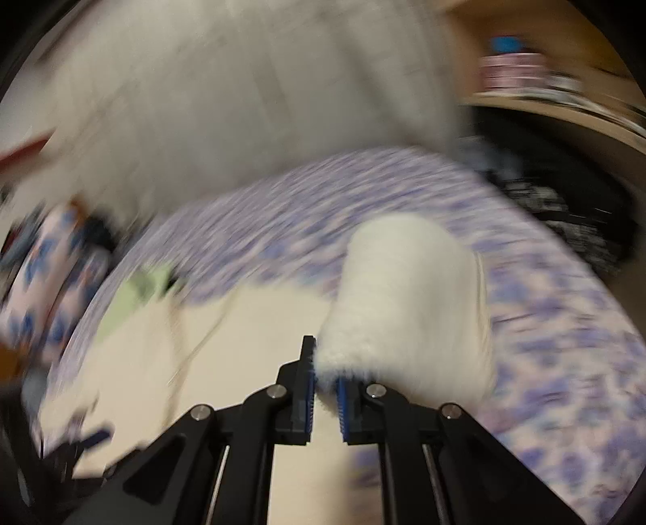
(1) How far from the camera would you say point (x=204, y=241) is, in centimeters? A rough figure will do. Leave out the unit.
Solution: 71
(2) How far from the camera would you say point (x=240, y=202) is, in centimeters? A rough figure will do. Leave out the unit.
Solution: 94
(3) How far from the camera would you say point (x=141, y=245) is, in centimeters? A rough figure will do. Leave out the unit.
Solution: 96
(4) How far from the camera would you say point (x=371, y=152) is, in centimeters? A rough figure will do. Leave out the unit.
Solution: 96
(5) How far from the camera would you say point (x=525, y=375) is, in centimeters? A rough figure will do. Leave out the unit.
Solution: 19
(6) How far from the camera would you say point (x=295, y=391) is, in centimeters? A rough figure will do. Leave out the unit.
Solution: 8
